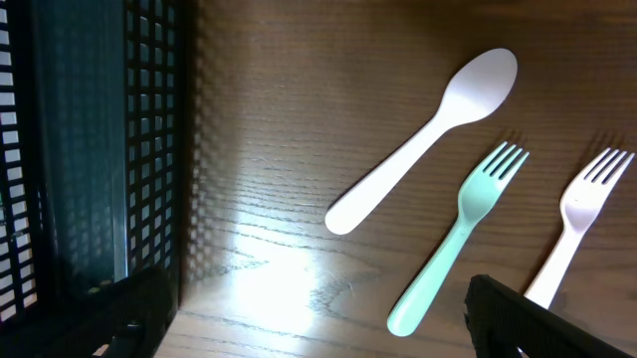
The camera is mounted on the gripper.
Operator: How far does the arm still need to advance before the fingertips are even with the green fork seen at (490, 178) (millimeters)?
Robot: 123 mm
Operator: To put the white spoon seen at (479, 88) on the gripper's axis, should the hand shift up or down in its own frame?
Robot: Up
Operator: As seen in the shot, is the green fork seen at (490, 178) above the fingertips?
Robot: Yes
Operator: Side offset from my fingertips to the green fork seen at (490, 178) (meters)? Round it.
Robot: Right 0.11 m
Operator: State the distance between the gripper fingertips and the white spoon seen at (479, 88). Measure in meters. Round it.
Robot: 0.17 m
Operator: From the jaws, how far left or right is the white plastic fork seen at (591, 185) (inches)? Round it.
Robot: Right 7 in
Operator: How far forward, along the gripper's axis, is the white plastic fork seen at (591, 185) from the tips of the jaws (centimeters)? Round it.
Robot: 12 cm
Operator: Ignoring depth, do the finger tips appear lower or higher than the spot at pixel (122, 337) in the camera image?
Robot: Higher
